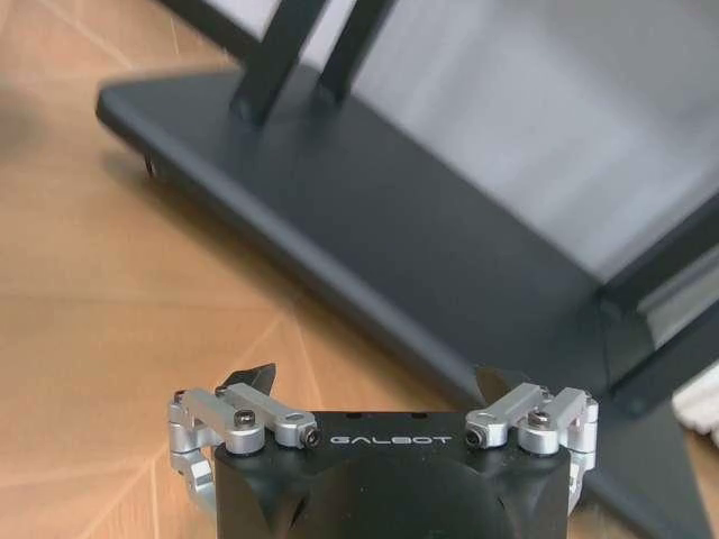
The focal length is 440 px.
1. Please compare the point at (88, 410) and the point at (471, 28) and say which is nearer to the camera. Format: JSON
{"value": "point at (88, 410)"}
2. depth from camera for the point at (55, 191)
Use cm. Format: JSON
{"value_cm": 40.3}
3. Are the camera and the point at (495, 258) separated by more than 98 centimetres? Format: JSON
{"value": false}
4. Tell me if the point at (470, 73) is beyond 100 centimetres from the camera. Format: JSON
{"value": false}
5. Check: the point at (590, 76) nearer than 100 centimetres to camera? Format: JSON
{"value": true}
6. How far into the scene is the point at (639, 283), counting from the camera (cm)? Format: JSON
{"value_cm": 60.1}
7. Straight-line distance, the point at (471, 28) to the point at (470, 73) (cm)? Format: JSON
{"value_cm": 6.2}
